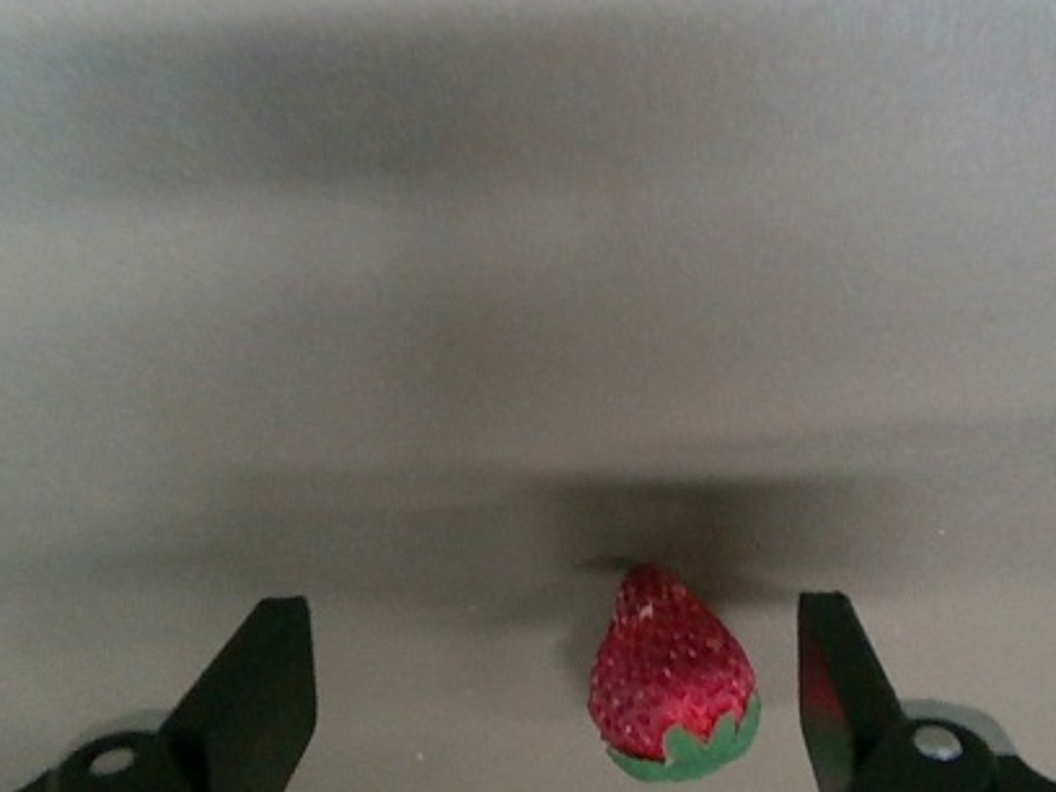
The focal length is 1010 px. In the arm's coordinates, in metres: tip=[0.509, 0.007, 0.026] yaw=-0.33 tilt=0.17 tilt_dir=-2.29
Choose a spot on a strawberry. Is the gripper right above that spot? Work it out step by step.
Strawberry: at (676, 705)
Where the gripper would land: (572, 551)
Error right in the image ≈ 0.020 m
Error up in the image ≈ -0.009 m
Image right, in the arm's axes = (cos(yaw), sin(yaw)) = (cos(-0.33), sin(-0.33)) = (0.946, -0.324)
Image up, in the arm's axes = (-sin(yaw), cos(yaw)) = (0.324, 0.946)
Move = error right × image right + error up × image up = 0.020 × (0.946, -0.324) + (-0.009) × (0.324, 0.946) = (0.016, -0.015) m
Goal = tip + move = (0.509, 0.007) + (0.016, -0.015) = (0.525, -0.008) m
Length of the move = √(0.016² + (-0.015)²) = 0.022 m
Lined up (within 0.02 m)? 0.022 ≥ 0.02, so no
